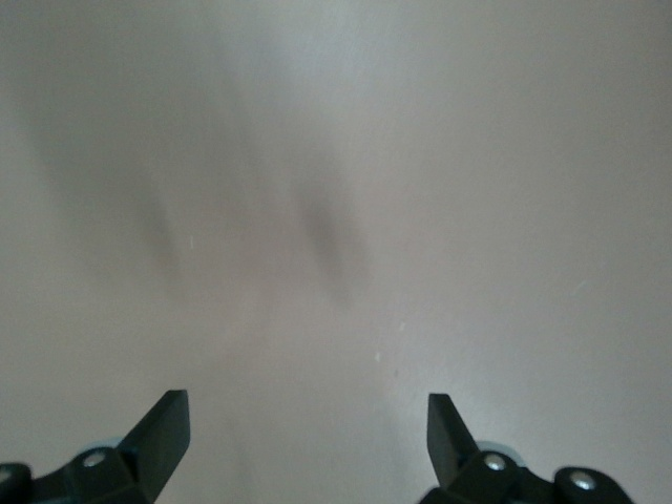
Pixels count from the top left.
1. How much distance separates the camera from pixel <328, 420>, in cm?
24.2 centimeters or so.
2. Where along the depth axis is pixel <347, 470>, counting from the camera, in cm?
Estimated at 24.5 centimeters.
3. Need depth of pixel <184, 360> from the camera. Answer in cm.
That's 23.7 centimeters.
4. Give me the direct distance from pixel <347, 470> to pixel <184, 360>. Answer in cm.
Close to 11.8 centimeters.
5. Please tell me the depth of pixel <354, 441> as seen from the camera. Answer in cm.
Pixel <354, 441> sits about 24.4 centimeters away.
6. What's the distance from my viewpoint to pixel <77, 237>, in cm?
23.0 centimeters or so.
